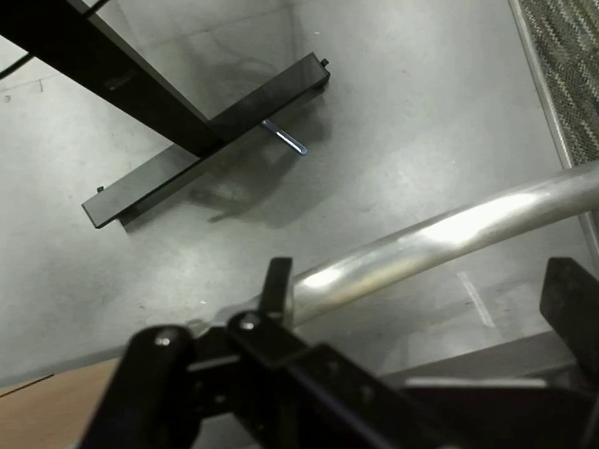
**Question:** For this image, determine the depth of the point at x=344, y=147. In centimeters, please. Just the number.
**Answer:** 100.4

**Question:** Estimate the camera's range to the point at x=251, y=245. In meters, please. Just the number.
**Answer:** 1.020

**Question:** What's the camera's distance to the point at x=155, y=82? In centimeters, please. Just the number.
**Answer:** 65.0

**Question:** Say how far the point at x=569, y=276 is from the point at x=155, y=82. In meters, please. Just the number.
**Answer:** 0.620

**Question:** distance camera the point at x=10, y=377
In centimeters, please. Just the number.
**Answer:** 106.8

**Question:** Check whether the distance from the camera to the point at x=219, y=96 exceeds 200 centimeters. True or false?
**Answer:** false

